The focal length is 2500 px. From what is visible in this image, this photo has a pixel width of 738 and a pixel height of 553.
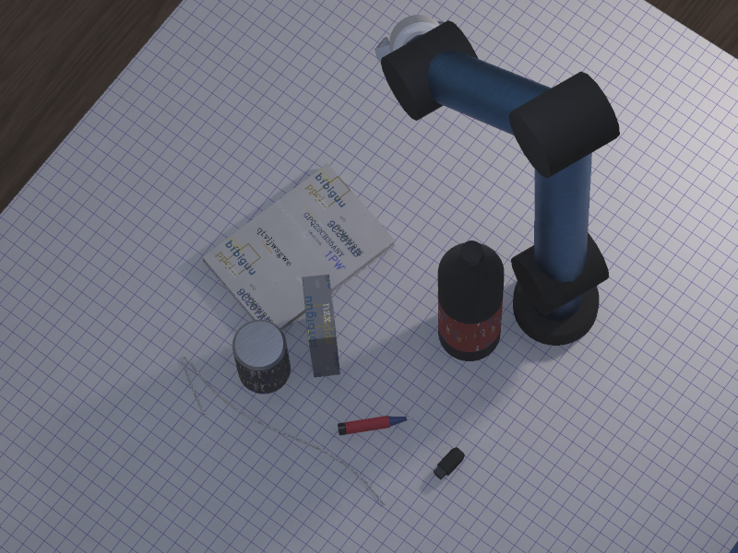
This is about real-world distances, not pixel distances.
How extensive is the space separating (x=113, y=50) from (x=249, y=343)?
1.332 metres

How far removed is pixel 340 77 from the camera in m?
3.662

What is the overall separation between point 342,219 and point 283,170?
12.3 cm

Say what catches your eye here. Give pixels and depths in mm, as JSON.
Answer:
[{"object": "bottle", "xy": [470, 300], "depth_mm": 3279}, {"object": "box", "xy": [321, 325], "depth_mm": 3355}]

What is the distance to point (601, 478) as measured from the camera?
3.433m

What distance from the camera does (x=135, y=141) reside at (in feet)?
11.924

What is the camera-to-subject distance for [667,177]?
3591 mm

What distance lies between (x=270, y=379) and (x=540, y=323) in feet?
1.261

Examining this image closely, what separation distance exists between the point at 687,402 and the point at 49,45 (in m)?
1.646

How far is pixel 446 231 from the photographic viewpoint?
3570 mm

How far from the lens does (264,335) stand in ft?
11.171

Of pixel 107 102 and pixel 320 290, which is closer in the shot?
pixel 320 290

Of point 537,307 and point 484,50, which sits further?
point 484,50

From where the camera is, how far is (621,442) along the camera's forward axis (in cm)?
345.1

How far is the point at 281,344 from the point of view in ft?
11.154

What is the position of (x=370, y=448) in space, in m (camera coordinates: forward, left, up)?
(3.458, -0.002, -0.238)

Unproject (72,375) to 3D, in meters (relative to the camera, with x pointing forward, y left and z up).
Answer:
(3.508, 0.417, -0.139)

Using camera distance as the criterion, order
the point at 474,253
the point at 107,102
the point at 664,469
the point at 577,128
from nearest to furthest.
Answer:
the point at 577,128, the point at 474,253, the point at 664,469, the point at 107,102
